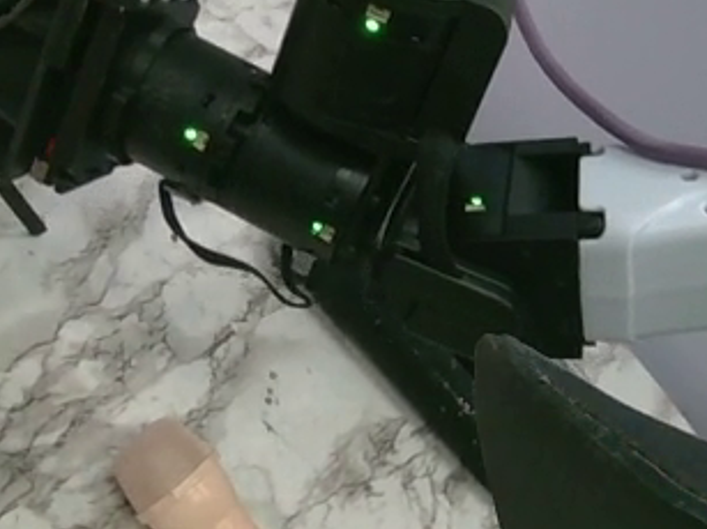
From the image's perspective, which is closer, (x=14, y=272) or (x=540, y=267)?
(x=540, y=267)

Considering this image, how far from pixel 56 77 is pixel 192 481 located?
19.7 centimetres

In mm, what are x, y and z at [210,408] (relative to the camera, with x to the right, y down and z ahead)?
(-81, 81, 506)

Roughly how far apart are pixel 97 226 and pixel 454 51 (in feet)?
0.986

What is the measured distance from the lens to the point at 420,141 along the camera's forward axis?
0.320 meters

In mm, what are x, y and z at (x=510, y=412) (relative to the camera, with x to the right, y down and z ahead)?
(22, 21, 133)

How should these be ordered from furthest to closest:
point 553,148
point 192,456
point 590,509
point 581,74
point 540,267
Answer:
point 581,74, point 192,456, point 553,148, point 540,267, point 590,509

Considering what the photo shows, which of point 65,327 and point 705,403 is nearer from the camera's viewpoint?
point 65,327

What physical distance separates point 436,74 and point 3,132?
6.90 inches

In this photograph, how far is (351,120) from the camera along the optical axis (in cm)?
31.3

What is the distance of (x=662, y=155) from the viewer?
1.113 feet

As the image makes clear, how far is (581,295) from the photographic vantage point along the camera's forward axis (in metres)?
0.329

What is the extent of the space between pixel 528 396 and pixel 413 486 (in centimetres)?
45.9

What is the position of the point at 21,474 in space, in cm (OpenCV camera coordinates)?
(-15.7, 10.0, 41.5)

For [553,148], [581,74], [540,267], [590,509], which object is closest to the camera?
[590,509]

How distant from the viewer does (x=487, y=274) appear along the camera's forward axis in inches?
13.07

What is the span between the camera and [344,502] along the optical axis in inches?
20.77

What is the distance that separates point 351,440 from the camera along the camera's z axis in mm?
558

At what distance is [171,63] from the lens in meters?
0.333

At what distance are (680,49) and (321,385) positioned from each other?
0.425 metres

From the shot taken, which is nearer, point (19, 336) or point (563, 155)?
point (563, 155)

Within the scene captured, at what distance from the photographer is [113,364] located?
0.483 metres

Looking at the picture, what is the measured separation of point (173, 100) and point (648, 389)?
1.928 feet
